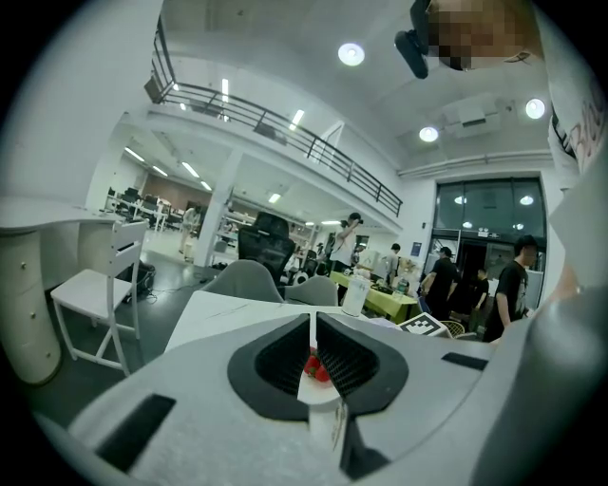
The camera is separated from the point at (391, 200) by 4.665 meters.
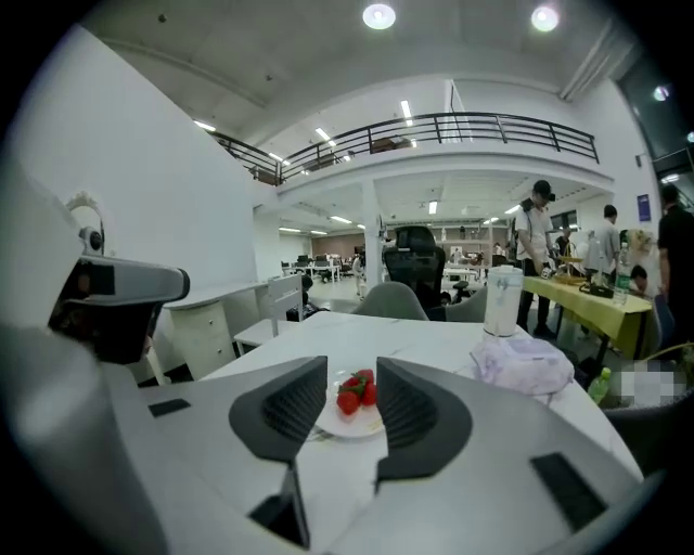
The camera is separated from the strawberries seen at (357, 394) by 0.225 meters.
